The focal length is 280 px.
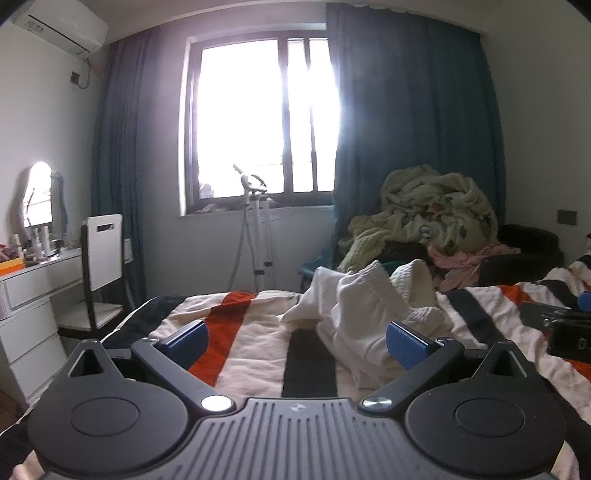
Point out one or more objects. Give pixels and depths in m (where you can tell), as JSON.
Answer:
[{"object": "striped bedspread", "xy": [251, 332], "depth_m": 0.581}, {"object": "white dresser", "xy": [33, 295]}, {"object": "garment steamer stand", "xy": [259, 229]}, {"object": "crumpled white garment", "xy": [362, 310], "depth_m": 0.449}]

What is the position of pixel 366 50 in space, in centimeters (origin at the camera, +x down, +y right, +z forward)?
(-149.4, 48.6, 153.6)

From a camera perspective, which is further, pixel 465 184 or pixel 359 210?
pixel 359 210

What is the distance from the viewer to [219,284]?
72.62 inches

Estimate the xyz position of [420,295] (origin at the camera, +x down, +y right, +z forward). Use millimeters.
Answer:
(80, 237, 499)

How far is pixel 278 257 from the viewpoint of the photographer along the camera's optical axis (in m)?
1.81

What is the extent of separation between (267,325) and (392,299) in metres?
0.30

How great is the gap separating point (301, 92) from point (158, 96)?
1126 mm

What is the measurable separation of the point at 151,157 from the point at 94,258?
1.01 meters

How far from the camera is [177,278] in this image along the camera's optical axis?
185.2 centimetres

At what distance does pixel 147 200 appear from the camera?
5.850 feet

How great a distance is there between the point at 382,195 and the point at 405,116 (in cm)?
62.4

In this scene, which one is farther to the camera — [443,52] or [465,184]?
[443,52]

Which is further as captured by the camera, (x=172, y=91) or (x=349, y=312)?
(x=172, y=91)

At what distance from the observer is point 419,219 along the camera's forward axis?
4.809ft

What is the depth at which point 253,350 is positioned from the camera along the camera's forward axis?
0.52 m

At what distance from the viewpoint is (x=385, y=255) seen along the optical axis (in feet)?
4.59

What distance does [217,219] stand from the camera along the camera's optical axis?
1825 millimetres
